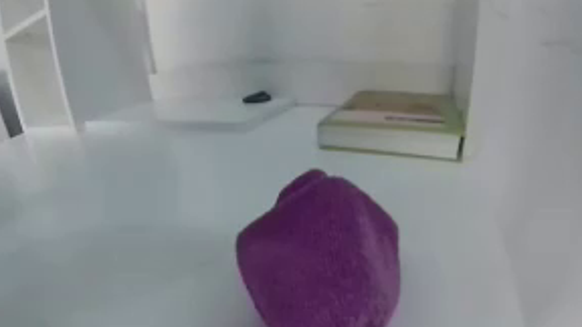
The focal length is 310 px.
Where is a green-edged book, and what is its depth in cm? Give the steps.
Position in the image: (380, 122)
Edges: (327, 116), (464, 129)
Size in pixels = √((464 − 327)² + (129 − 116)²) = 138 px
Real size ≈ 15.2 cm
Distance = focal length × real size ÷ size in pixels = 310 × 15.2 ÷ 138 = 34.1 cm
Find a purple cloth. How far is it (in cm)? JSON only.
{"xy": [318, 261], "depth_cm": 10.1}
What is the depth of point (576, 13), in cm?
37.1
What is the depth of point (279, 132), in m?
0.41
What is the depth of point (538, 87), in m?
0.45
